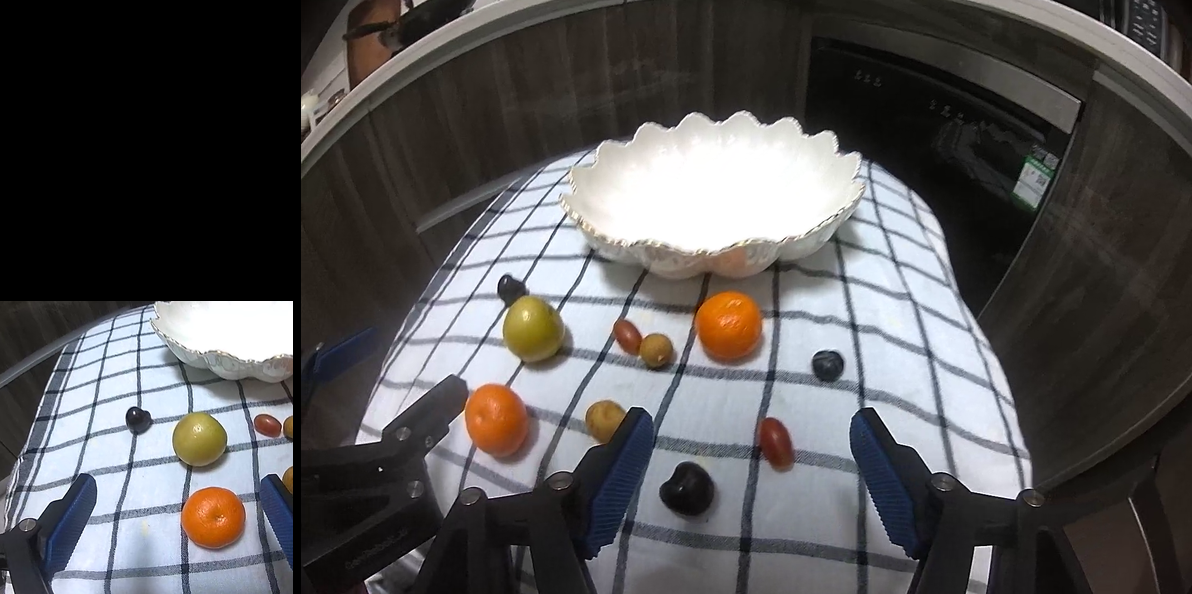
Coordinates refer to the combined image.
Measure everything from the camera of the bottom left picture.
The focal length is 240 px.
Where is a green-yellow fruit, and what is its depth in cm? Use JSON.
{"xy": [200, 438], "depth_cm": 19.6}
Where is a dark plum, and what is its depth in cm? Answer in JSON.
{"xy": [138, 419], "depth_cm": 25.2}
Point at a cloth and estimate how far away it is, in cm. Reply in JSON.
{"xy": [141, 584], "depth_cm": 15.1}
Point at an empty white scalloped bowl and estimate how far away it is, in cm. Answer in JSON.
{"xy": [250, 330], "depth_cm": 36.4}
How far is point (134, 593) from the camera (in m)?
0.15
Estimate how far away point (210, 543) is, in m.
0.15
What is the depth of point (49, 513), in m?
0.07
